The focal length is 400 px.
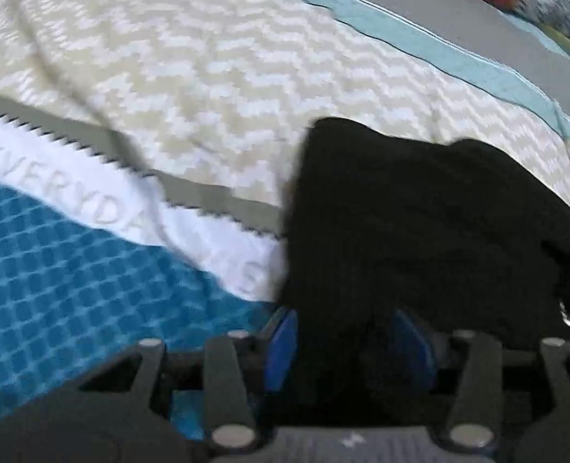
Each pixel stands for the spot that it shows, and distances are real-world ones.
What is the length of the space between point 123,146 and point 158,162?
2.3 centimetres

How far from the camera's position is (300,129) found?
0.28m

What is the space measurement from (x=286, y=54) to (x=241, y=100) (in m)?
0.08

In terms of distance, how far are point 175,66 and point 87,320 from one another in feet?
0.60

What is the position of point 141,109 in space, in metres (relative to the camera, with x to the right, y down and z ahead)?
(-0.093, -0.076, 0.238)

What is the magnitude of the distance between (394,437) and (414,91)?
0.36 metres

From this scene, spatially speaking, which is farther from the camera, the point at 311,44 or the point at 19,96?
the point at 311,44

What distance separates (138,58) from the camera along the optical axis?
25.2 cm

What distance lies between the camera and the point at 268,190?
237 mm

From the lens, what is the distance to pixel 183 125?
24.5 centimetres

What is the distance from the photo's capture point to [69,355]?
15.3 cm

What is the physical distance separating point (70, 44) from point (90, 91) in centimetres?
5.8

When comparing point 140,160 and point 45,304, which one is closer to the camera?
point 45,304

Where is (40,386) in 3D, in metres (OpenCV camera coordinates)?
(-0.108, 0.065, 0.141)

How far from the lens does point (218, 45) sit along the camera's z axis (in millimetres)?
291

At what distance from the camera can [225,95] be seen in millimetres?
268

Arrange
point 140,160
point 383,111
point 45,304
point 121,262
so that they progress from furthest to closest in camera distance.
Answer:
point 383,111, point 140,160, point 121,262, point 45,304

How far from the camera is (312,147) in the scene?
0.817 feet

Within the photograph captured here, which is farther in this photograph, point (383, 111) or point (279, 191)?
point (383, 111)

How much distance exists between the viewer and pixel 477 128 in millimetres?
362

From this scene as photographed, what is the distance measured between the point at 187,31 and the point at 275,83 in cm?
8.4

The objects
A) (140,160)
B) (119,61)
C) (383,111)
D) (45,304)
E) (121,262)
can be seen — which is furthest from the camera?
(383,111)

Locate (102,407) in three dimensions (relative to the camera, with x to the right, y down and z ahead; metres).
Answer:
(-0.036, 0.033, 0.066)
